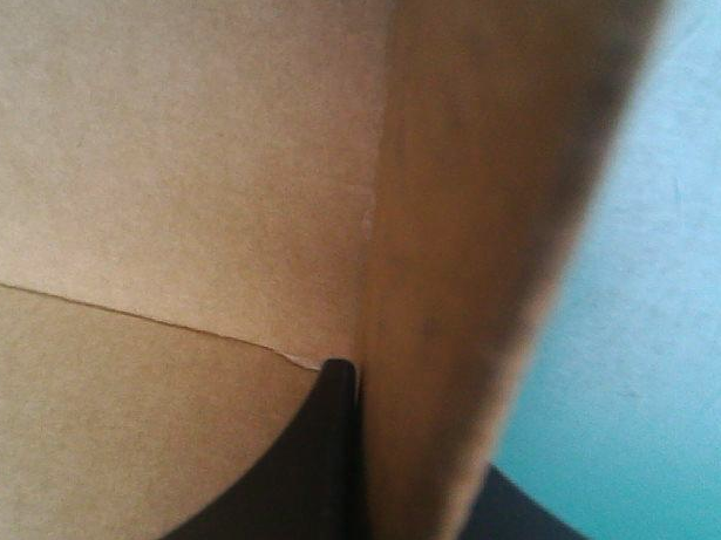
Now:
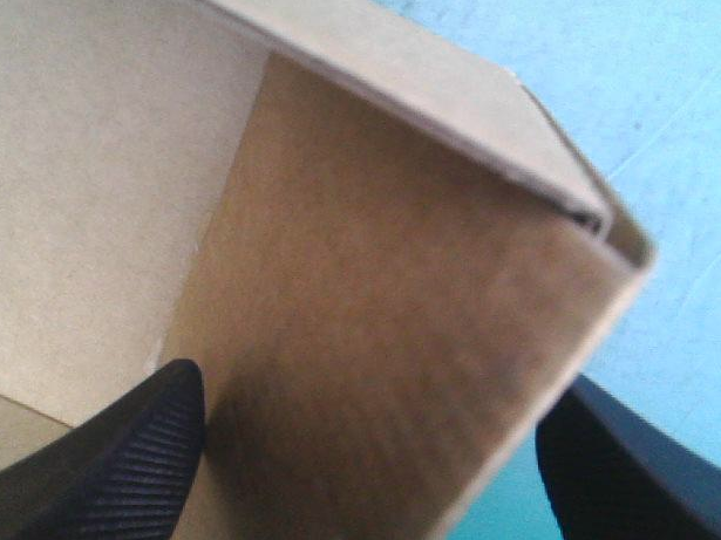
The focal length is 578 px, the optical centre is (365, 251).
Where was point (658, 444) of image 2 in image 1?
on the gripper
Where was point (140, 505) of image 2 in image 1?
on the gripper
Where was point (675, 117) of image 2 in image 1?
out of view
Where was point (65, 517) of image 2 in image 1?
on the gripper
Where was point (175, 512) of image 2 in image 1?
on the gripper
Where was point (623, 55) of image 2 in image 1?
out of view
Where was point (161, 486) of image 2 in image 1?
on the gripper
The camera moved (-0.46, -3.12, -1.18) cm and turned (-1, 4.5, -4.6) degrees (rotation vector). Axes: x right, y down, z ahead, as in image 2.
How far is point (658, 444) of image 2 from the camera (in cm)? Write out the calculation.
In image 1: it moves with the camera, so can't triangulate
Estimated depth ~ 8.8 cm
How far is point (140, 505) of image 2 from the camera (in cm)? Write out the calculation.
In image 1: it moves with the camera, so can't triangulate
Estimated depth ~ 9.2 cm
